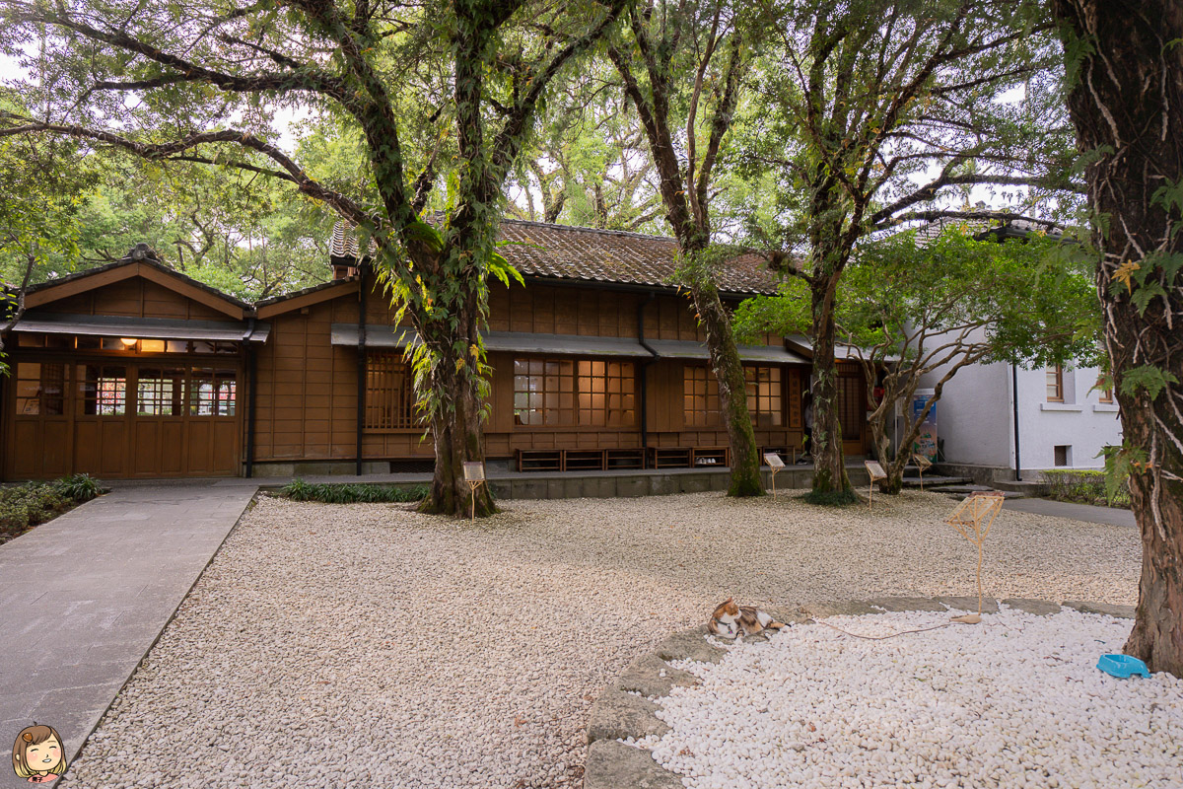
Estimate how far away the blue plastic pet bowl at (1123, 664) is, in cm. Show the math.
Edge pixels: (1096, 667), (1147, 667)
Actual size ≈ 21.2 cm
Apparent size = 1147 - 1096 = 51 px
Focal length ≈ 610 px
Depth = focal length * actual size / apparent size = 610 * 21.2 / 51 = 253.6 cm
